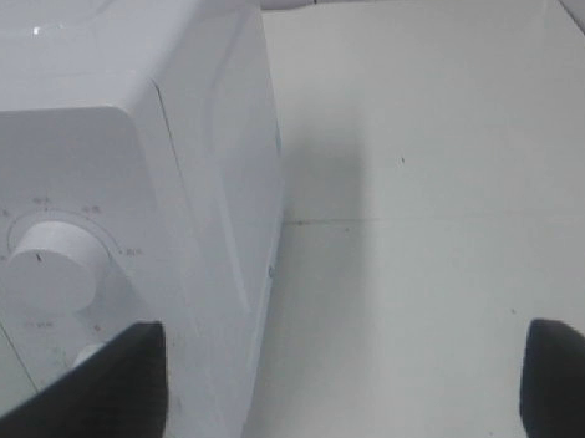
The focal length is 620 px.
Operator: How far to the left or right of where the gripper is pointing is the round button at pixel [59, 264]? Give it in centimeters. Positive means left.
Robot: +11.4
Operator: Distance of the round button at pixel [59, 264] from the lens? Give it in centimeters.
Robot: 25.6
